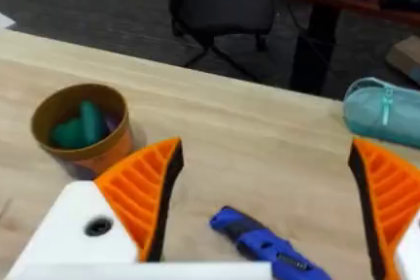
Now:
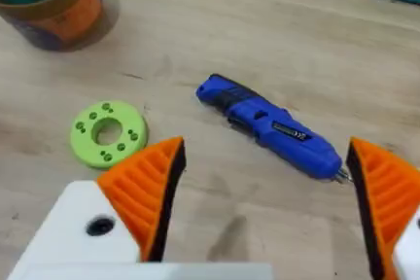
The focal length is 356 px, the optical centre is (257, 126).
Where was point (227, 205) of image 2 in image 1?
out of view
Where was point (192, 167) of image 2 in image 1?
out of view
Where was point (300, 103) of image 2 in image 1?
[301, 233]
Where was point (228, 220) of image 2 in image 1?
out of view
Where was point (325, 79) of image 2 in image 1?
[323, 210]
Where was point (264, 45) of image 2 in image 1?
[270, 179]
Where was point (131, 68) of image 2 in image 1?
hidden
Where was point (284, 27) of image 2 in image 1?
[287, 163]
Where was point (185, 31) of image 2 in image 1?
[201, 166]
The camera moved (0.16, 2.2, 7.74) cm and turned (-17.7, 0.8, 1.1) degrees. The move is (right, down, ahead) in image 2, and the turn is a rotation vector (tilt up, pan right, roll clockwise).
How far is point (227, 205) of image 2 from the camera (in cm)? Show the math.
In image 1: out of view, so can't triangulate
Depth ≈ 46.1 cm
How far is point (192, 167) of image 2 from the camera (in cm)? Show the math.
In image 1: out of view, so can't triangulate
Depth ≈ 47.3 cm
